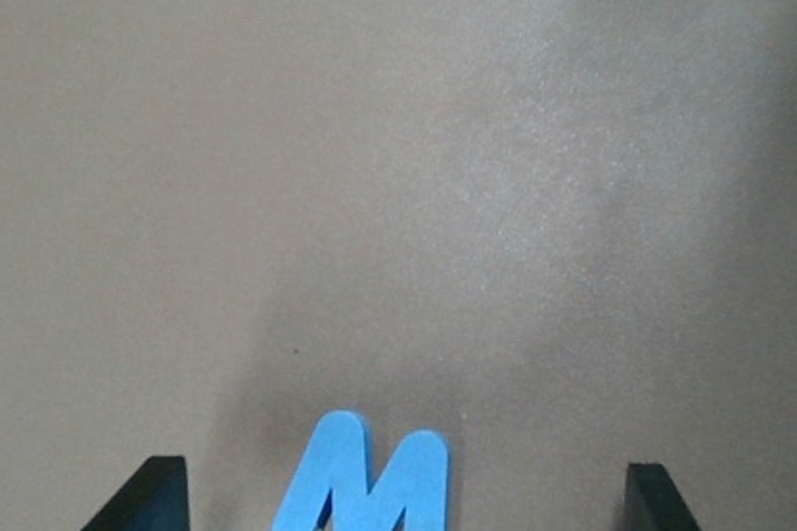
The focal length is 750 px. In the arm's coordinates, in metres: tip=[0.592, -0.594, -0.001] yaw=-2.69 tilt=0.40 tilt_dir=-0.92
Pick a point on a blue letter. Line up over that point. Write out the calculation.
Blue letter: pixel (330, 480)
Spot straight below the gripper: (407, 499)
Offset right in the image ≈ -0.017 m
Offset up in the image ≈ 0.005 m
Image right, in the arm's axes = (cos(yaw), sin(yaw)) = (cos(-2.69), sin(-2.69)) = (-0.900, -0.436)
Image up, in the arm's axes = (-sin(yaw), cos(yaw)) = (0.436, -0.900)
Move = offset right * image right + offset up * image up = -0.017 * (-0.900, -0.436) + 0.005 * (0.436, -0.900) = (0.017, 0.003) m
Target = tip + move = (0.592, -0.594) + (0.017, 0.003) = (0.609, -0.591) m
Length of the move = sqrt(0.017^2 + 0.003^2) = 0.017 m
Lined up before moving (within 0.02 m)? 0.017 < 0.02, so yes
